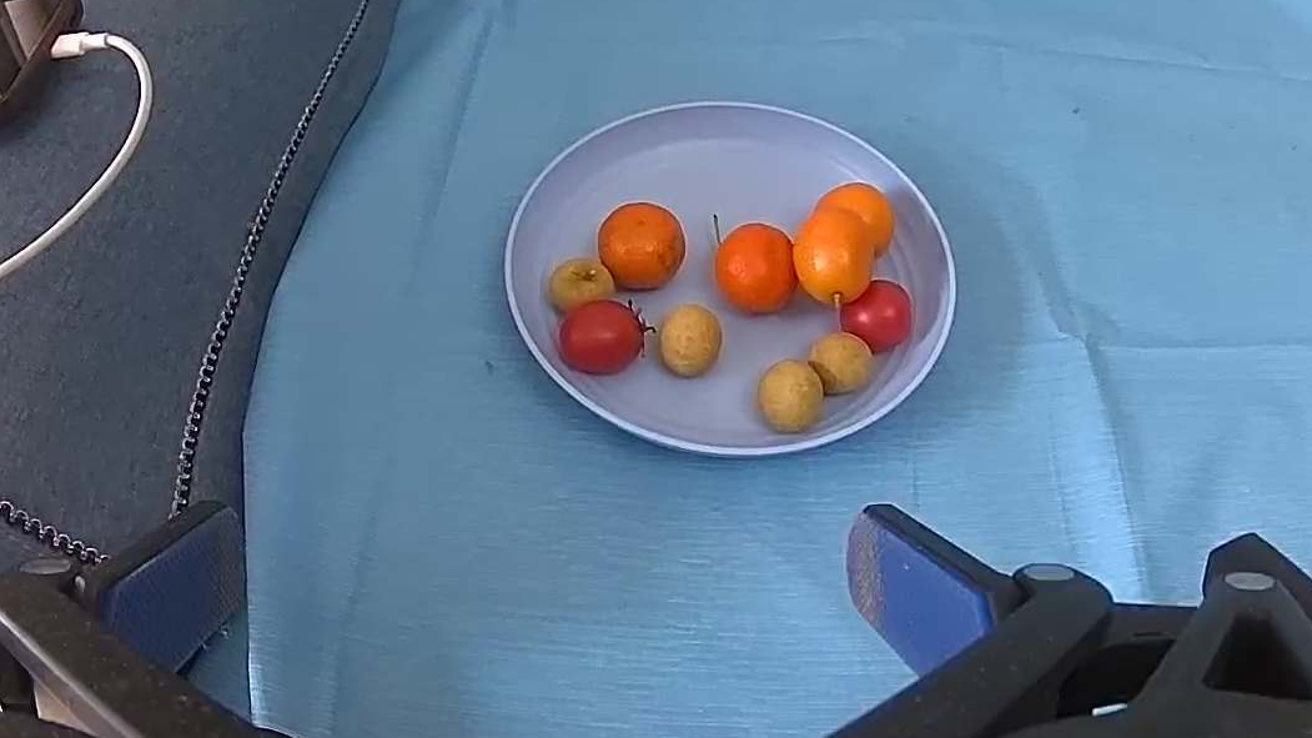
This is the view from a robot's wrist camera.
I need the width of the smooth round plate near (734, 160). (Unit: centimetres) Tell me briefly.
The smooth round plate near (734, 160): about 19.7 cm.

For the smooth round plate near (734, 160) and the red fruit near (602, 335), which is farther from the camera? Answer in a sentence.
The smooth round plate sits farther back.

